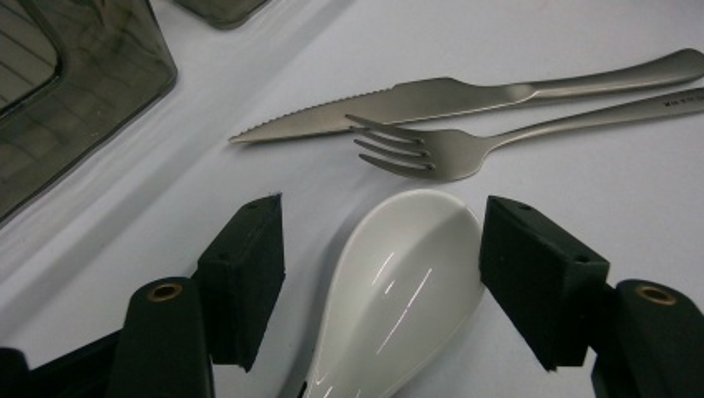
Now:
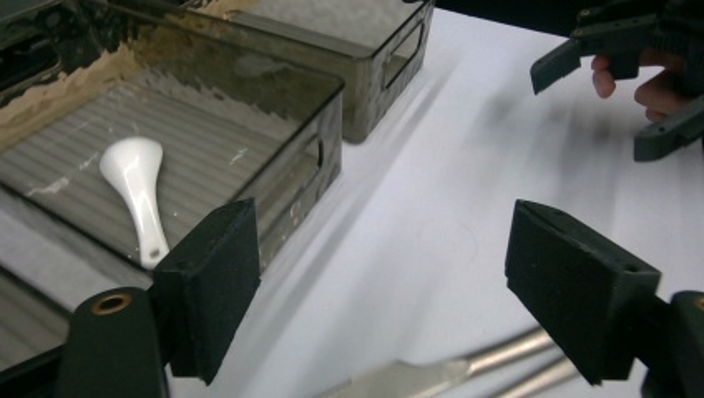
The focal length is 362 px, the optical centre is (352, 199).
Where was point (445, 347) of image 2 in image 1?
[502, 80]
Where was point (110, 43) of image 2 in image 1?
out of view
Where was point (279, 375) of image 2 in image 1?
[306, 77]
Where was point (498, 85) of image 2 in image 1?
out of view
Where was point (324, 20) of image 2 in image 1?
out of view
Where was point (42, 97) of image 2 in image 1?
out of view
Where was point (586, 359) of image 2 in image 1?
on the gripper
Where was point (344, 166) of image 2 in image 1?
out of view
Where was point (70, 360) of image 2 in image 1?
on the gripper
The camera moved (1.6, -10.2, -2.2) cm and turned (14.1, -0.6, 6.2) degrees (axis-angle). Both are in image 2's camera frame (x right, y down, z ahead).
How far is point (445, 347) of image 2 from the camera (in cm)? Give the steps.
Same point in image 1: (502, 80)
Lens distortion: small
Corrected for the turn = (502, 80) rotated by (-14.1, 0.6, -6.2) degrees = (490, 158)
Shift in y = 158 - 347 = -189 px
Pixels from centre = 158 - 199 = -41 px
Depth = (focal length × move down - pixels from centre × move ahead) / shift = (362 × (-10.2) - (-41) × (-2.2)) / (-189) = (-3692.4 - 90.2) / (-189) = -3782.6 / (-189) = 20.0 cm
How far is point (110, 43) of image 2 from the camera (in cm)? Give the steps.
Same point in image 1: out of view, so can't triangulate
Depth ≈ 31.9 cm
